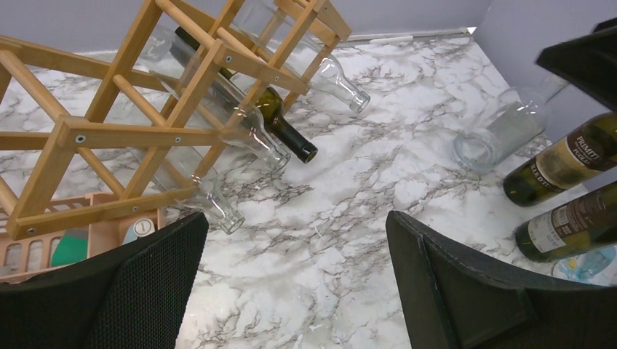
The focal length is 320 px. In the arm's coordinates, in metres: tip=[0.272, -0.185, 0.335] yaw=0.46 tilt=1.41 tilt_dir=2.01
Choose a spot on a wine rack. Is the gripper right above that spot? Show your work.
Wine rack: at (82, 134)
Where the gripper would land: (262, 312)
Gap right in the image: about -0.161 m
Gap up in the image: about 0.096 m
Image right, in the arm's axes = (cos(yaw), sin(yaw)) = (cos(0.46), sin(0.46)) = (0.896, 0.444)
Image up, in the arm's axes = (-sin(yaw), cos(yaw)) = (-0.444, 0.896)
Move = gap right * image right + gap up * image up = -0.161 * (0.896, 0.444) + 0.096 * (-0.444, 0.896) = (-0.187, 0.015) m
New position = tip + move = (0.272, -0.185) + (-0.187, 0.015) = (0.085, -0.170) m
Length of the move = sqrt((-0.187)^2 + 0.015^2) = 0.188 m
Lined up (within 0.02 m)? 0.188 >= 0.02, so no
